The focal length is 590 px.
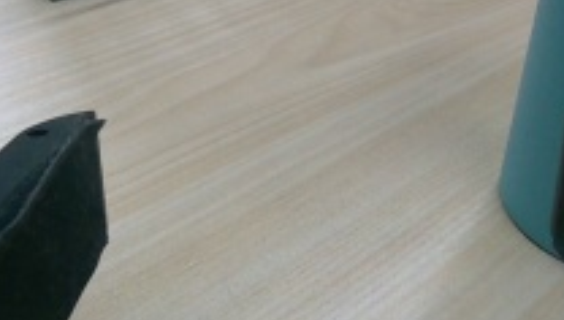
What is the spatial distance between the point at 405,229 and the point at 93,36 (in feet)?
0.558

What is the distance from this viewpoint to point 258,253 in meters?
0.185

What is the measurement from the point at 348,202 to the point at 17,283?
0.142m

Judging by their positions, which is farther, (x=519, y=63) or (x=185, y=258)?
(x=519, y=63)

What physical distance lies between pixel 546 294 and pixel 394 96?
0.332ft

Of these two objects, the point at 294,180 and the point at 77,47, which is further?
the point at 77,47

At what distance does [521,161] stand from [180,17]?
178mm

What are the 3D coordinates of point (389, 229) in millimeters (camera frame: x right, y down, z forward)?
(35, 22, 194)

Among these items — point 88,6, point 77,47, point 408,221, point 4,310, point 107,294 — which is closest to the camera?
point 4,310

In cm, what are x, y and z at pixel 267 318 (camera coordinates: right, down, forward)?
(-0.4, 4.4, 16.9)

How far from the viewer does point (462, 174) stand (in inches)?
8.48

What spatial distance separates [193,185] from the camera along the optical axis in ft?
0.670

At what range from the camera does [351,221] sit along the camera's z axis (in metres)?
0.196

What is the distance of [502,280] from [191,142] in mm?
116

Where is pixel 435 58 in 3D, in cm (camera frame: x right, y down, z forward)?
(7.2, -4.8, 27.2)

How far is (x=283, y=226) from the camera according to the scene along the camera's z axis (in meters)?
0.193

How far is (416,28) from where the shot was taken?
29.2 cm

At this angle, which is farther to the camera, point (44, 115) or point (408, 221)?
point (44, 115)

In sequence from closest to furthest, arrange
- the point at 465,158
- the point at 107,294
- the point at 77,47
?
the point at 107,294, the point at 465,158, the point at 77,47

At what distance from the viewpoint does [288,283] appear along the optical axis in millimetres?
178

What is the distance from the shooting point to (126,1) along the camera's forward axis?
30.0 cm

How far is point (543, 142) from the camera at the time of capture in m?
0.170

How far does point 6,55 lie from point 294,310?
0.176 meters
